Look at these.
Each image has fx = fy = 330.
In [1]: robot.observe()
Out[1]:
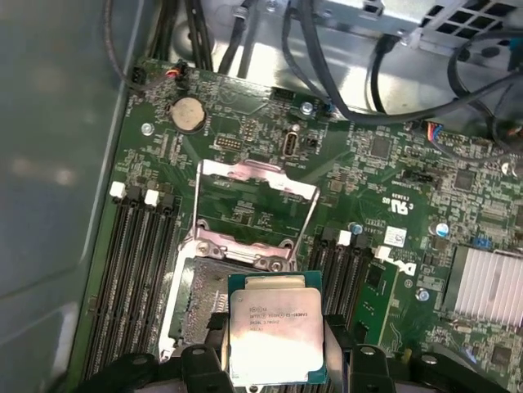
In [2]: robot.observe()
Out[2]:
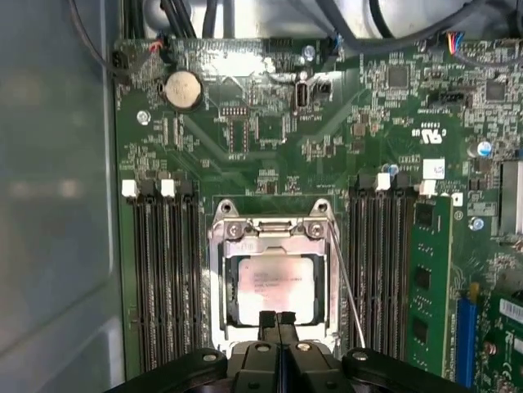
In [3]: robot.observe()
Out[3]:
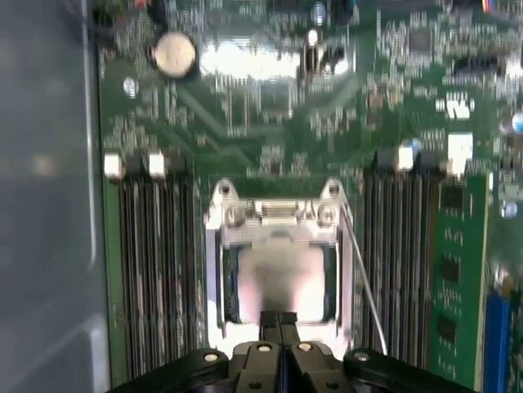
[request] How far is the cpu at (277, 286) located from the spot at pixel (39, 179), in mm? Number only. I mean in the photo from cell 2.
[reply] 126
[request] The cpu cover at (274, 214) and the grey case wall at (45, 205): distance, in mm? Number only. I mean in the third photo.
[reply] 98
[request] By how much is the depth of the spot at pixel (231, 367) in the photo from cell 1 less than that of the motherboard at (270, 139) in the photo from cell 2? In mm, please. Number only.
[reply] 40
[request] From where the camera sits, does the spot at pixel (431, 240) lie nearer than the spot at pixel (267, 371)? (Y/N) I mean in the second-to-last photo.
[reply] N
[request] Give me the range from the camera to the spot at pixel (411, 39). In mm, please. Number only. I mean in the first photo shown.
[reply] 217
